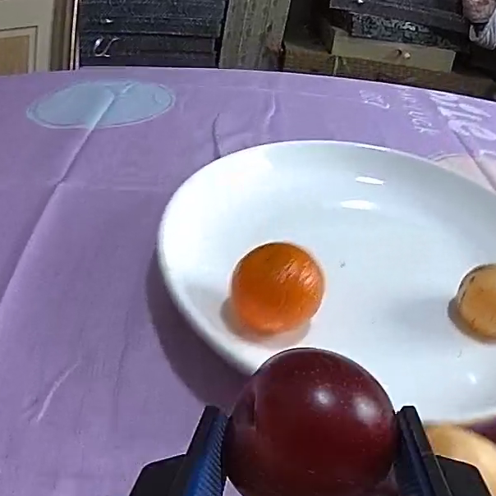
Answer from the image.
Viewed upside down, would the dark red plum look lower in the photo than the orange mandarin at column 277, row 285? no
In the camera image, is it false that the pale yellow fruit at column 493, row 301 isn't on the dark red plum's left? no
If the left and right halves of the photo were swapped, would the pale yellow fruit at column 493, row 301 end up in the left half? yes
Cutting away the image from the top down, is the dark red plum gone before the orange mandarin at column 277, row 285? no
Assuming grippers parked at each side edge of the image and the closer one picks things up, will the left gripper pick up the white plate at column 376, row 193? no
Is the strip of image to the left of the white plate at column 376, row 193 narrower than the strip to its right? no
